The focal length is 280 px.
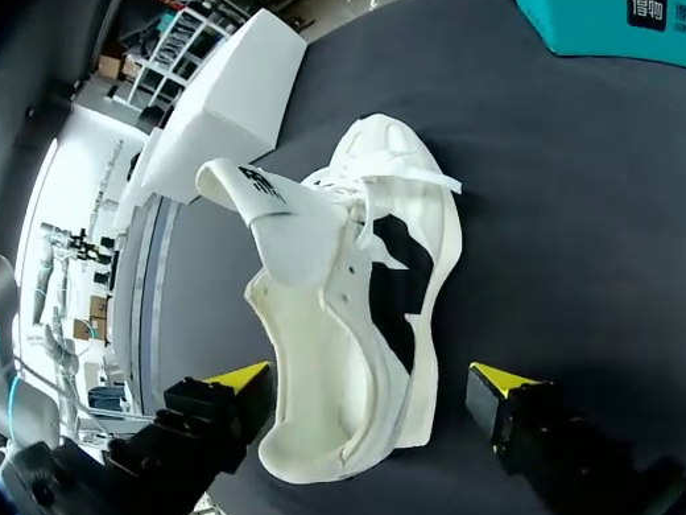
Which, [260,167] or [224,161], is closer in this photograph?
[224,161]

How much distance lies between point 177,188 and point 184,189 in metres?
0.02

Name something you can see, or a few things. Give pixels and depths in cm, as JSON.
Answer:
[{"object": "white shoe", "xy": [352, 325], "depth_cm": 12.9}]

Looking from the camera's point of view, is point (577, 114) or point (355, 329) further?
point (577, 114)

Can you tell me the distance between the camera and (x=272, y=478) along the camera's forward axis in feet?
0.89

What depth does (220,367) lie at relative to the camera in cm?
37.8

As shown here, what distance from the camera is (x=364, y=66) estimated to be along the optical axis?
0.33m

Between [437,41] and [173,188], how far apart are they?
580 millimetres

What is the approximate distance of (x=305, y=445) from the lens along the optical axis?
136 mm

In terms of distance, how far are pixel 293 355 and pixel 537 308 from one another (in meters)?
0.17

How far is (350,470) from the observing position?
0.410 ft

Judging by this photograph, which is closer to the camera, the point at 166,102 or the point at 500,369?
the point at 500,369

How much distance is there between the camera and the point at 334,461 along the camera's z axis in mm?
124

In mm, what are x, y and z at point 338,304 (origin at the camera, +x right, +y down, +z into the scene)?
(-2, 22, 128)

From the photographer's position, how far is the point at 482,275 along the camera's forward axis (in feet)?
0.61

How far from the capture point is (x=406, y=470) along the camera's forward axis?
7.06 inches

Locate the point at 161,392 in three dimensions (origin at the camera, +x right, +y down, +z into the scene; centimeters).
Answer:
(-51.4, 36.1, 57.9)

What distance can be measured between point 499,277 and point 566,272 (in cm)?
5.2
